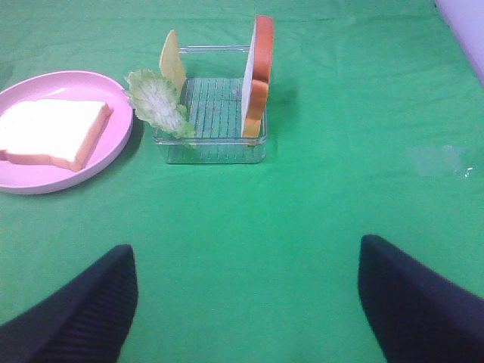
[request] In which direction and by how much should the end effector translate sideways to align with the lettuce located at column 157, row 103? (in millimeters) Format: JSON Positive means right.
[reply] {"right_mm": -93}
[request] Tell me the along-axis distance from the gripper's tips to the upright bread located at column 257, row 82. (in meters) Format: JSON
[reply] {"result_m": 0.310}
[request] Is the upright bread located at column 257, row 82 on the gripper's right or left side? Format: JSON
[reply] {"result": "right"}
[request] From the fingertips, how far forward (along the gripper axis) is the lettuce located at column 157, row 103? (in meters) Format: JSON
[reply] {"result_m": 0.346}
